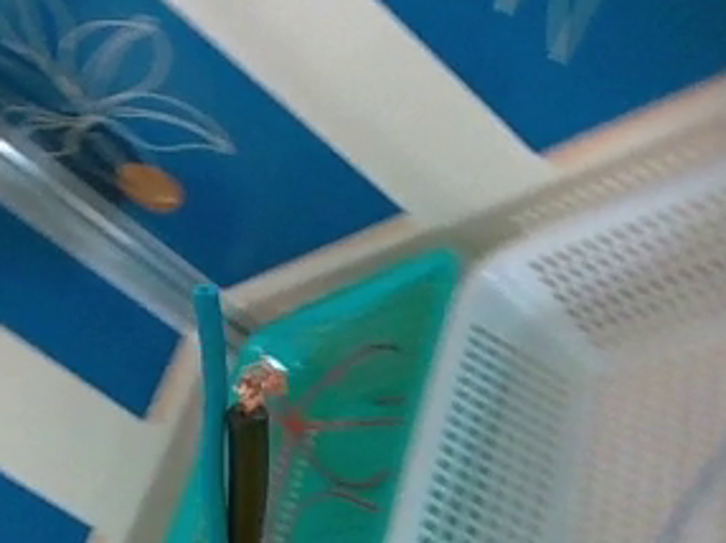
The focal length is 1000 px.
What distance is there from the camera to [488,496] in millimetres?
629

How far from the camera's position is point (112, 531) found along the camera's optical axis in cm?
85.3

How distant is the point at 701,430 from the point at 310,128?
0.331 meters

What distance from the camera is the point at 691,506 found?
589 mm

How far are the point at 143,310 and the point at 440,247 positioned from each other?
30.5 cm

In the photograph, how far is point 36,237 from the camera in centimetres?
87.4

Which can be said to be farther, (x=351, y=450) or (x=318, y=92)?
(x=351, y=450)

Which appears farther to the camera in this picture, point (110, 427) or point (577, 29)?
point (110, 427)

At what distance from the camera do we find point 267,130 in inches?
29.49

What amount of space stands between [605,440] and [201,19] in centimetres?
38.5

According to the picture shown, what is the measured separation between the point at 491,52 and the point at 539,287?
0.164 m

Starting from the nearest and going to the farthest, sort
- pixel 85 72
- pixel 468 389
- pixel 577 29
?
pixel 577 29, pixel 468 389, pixel 85 72

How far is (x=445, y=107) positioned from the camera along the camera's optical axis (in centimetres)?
68.3

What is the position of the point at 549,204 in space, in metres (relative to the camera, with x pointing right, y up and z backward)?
(0.128, 0.047, -0.723)

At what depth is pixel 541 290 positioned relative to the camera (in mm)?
694

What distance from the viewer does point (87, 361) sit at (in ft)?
2.881

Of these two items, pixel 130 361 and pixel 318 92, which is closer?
pixel 318 92

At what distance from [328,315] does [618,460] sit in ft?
0.931

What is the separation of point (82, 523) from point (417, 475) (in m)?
0.368

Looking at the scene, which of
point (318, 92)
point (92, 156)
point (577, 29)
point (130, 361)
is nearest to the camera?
point (577, 29)

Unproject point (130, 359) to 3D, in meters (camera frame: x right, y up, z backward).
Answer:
(-0.217, -0.082, -0.910)

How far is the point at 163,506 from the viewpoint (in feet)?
2.936

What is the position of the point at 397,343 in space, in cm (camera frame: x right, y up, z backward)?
(2.6, -5.9, -82.6)
